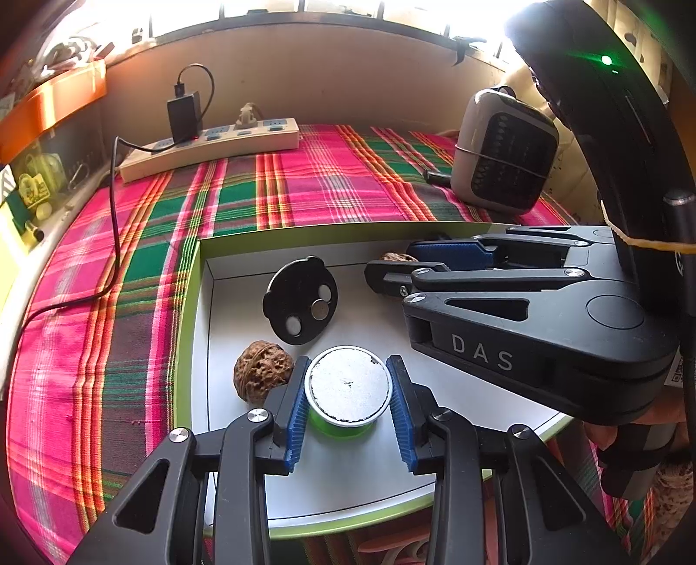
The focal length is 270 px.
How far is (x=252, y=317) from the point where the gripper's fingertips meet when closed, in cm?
6.2

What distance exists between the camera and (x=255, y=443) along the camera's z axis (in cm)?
6.9

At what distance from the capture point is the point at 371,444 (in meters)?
0.114

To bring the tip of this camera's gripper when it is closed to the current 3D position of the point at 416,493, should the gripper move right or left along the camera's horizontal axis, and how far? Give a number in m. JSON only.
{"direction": "right", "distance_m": 0.032}

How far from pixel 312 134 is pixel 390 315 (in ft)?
1.082

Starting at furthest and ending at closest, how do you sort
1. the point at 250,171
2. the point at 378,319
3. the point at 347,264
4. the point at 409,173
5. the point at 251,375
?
the point at 409,173, the point at 250,171, the point at 347,264, the point at 378,319, the point at 251,375

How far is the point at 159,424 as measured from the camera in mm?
103

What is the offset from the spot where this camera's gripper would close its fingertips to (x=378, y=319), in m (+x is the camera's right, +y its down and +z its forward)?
(0.018, -0.021, 0.027)

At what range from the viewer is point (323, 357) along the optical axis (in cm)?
10.9

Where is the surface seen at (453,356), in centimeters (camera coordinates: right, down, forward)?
(2.9, 1.7, 7.0)

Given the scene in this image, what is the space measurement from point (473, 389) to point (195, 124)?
402mm

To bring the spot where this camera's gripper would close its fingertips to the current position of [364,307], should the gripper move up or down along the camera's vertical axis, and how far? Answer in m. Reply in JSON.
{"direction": "up", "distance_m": 0.028}

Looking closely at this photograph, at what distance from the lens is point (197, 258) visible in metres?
0.131

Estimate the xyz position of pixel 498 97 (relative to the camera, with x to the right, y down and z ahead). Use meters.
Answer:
(0.143, -0.189, 0.173)

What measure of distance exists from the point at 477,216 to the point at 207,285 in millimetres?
261

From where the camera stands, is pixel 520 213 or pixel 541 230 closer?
pixel 541 230

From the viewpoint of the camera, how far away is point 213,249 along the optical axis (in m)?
0.143

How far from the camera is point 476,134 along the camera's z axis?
203 mm

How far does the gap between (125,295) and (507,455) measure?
0.231 metres

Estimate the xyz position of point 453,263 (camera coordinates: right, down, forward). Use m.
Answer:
(0.060, -0.019, 0.144)

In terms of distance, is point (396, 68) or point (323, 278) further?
point (396, 68)

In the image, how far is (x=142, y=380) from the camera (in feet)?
0.379

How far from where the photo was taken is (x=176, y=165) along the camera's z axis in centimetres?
26.5

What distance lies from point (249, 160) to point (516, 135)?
0.977 feet

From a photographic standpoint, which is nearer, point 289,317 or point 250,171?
point 289,317

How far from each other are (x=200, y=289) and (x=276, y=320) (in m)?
0.051

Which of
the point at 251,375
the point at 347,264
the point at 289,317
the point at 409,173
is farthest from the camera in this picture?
the point at 409,173
